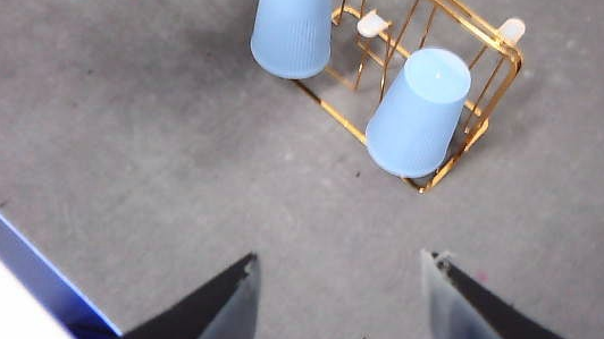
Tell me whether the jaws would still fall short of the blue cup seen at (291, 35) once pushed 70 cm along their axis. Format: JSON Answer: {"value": false}
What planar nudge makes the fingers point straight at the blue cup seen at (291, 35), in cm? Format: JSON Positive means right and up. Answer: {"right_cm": -5.4, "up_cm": 1.6}
